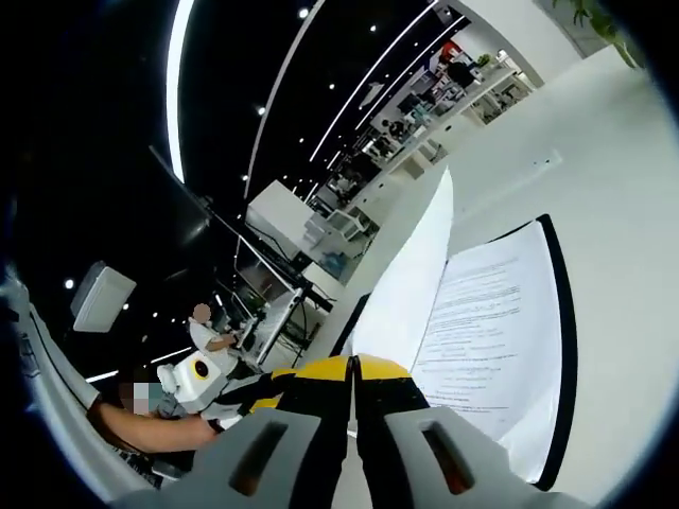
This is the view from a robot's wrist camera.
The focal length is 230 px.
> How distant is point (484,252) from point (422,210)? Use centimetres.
42 cm
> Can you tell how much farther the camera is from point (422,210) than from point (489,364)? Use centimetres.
51 cm
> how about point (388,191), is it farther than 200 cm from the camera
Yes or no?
yes
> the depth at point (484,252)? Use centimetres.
29 cm
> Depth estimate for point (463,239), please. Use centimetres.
38 cm
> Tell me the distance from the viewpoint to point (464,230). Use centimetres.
40 cm
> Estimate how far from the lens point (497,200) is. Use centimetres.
35 cm
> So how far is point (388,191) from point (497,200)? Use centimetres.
238 cm
